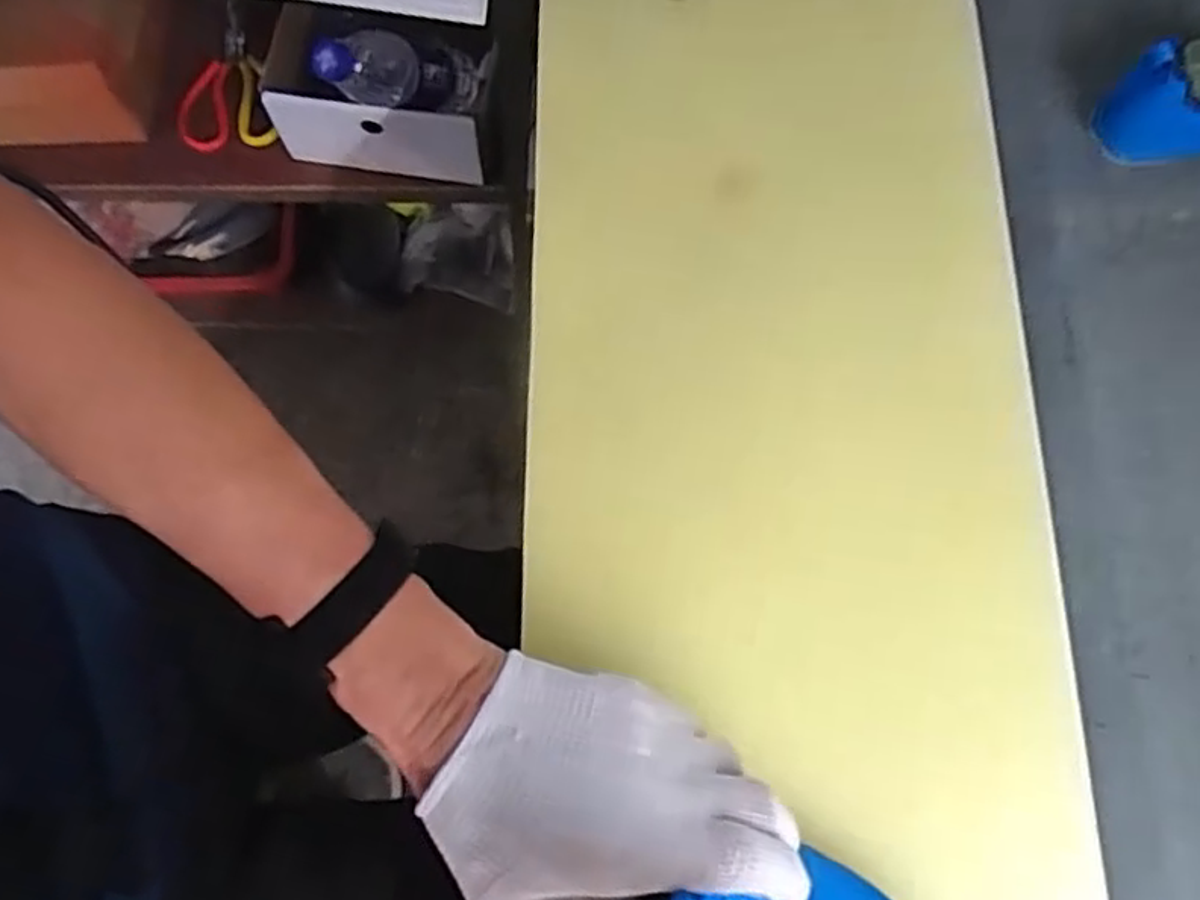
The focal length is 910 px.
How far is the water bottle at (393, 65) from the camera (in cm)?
79.6
